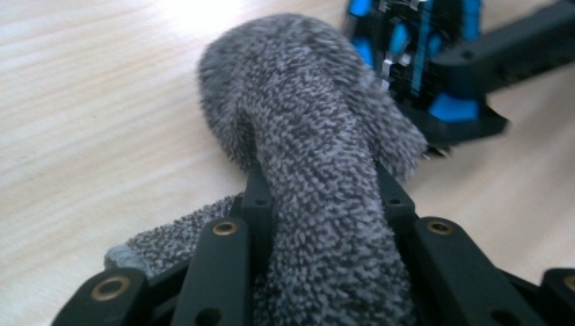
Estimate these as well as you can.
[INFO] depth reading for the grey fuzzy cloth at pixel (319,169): 6.9 cm
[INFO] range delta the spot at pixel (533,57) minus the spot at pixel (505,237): -3.1 cm
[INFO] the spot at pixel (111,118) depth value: 12.7 cm
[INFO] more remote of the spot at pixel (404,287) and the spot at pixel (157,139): the spot at pixel (157,139)
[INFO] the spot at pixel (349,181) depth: 6.7 cm
